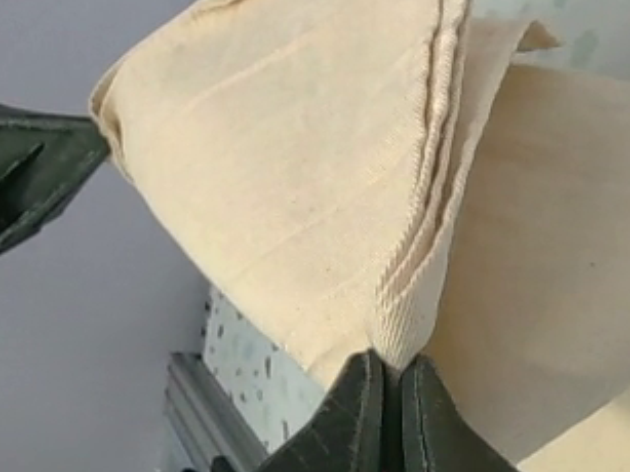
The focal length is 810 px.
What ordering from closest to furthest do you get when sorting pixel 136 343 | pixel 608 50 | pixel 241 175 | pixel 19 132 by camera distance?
pixel 241 175 → pixel 608 50 → pixel 19 132 → pixel 136 343

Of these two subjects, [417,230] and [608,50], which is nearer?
[417,230]

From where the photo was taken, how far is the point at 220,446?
2.497 feet

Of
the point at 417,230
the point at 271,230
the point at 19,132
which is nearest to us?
the point at 417,230

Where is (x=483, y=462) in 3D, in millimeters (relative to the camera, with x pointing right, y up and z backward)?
(19, -26, -89)

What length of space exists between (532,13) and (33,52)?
1.786 ft

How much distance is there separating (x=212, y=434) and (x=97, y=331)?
18.9 cm

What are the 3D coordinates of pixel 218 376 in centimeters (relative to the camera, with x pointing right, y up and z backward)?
(-9.3, -13.8, -80.0)

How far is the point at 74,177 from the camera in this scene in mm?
412

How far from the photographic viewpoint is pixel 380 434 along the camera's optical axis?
3.94 inches

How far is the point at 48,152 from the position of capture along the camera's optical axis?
0.411 m

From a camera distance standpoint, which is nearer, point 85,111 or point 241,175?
point 241,175

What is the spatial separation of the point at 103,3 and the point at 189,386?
1.287ft

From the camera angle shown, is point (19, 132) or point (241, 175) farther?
point (19, 132)

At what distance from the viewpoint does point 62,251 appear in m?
0.851

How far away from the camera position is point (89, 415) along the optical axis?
91.5 cm

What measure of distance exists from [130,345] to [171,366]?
2.07 inches

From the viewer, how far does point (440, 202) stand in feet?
0.505

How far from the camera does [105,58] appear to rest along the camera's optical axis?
2.686ft

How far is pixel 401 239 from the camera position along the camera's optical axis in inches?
5.96

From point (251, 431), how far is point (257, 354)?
0.074m

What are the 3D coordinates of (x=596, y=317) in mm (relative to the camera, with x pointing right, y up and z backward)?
(71, -21, -199)

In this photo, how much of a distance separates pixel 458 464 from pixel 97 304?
83.2 centimetres
